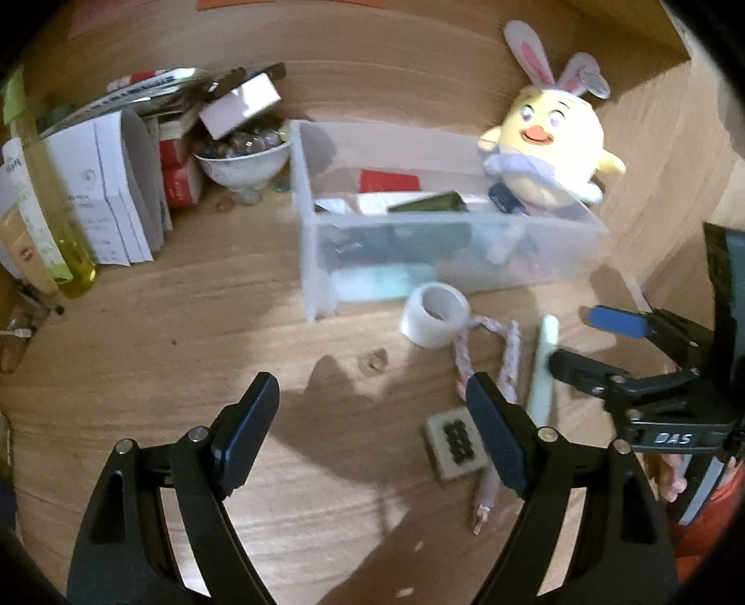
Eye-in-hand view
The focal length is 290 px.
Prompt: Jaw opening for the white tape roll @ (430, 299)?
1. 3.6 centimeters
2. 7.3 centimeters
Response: 1. 3.6 centimeters

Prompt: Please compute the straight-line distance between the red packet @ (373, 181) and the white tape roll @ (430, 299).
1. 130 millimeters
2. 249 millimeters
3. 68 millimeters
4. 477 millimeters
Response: 1. 130 millimeters

